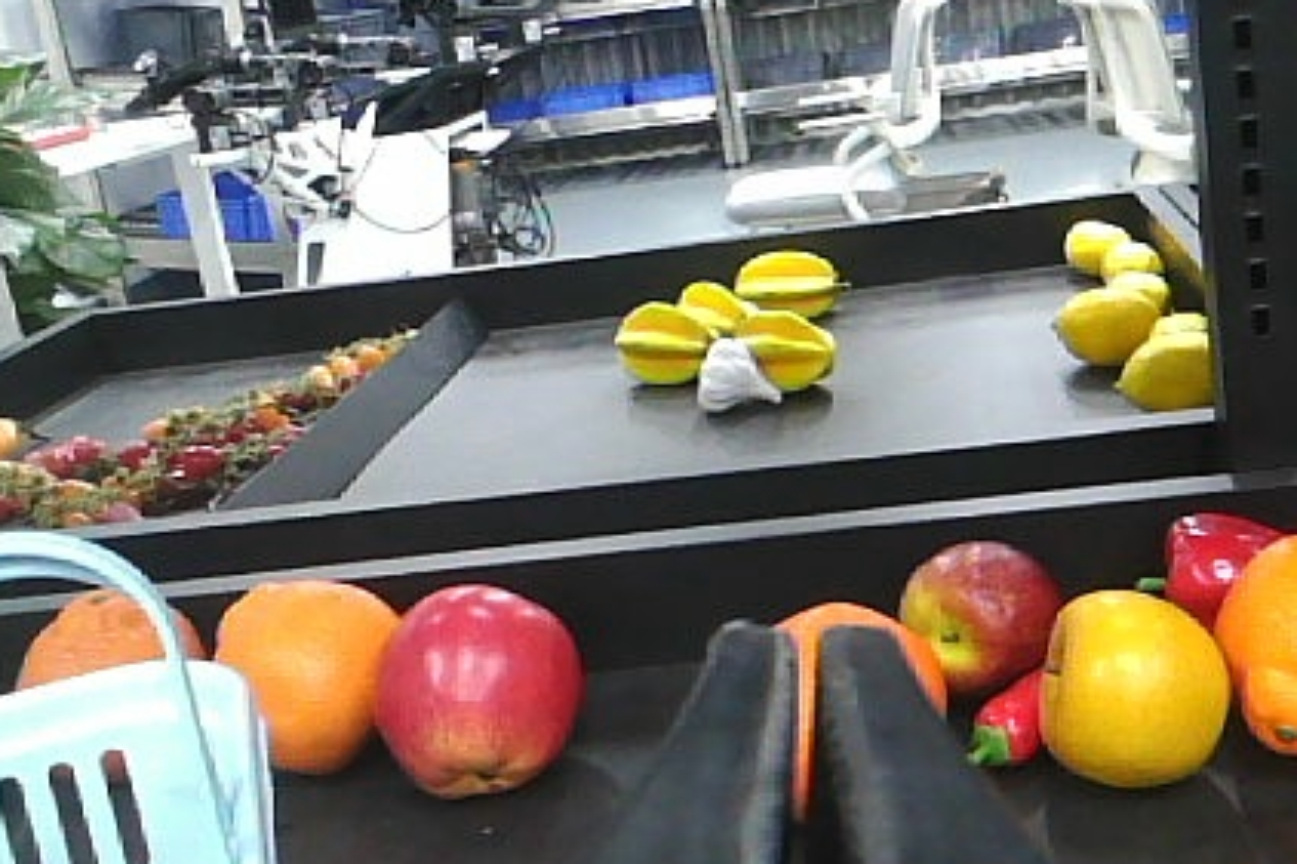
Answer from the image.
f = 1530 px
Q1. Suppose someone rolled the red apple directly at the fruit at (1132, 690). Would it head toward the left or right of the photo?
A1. right

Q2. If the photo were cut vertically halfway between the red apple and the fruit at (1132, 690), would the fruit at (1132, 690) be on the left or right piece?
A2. right

